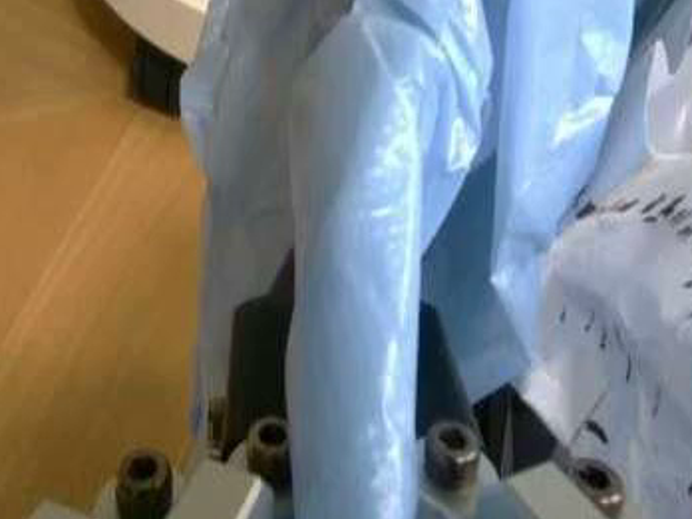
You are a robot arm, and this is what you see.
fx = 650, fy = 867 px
1. Range to the point at [142, 225]?
49.1 cm.
2. Which of the point at [10, 265] and the point at [54, 72] is the camera farther from?
The point at [54, 72].
3. Compute the depth of the point at [120, 94] in camera coordinates.
53.3 cm.
4. Tell me the distance between the point at [144, 346] and the point at [60, 64].
21.4 cm.
5. Do you think the point at [144, 346] or the point at [76, 30] is closer to the camera?
The point at [144, 346].
6. Estimate the camera's range to the point at [60, 64].
53.3 cm.
7. distance the point at [76, 30] and the point at [54, 72]
4.0 cm.
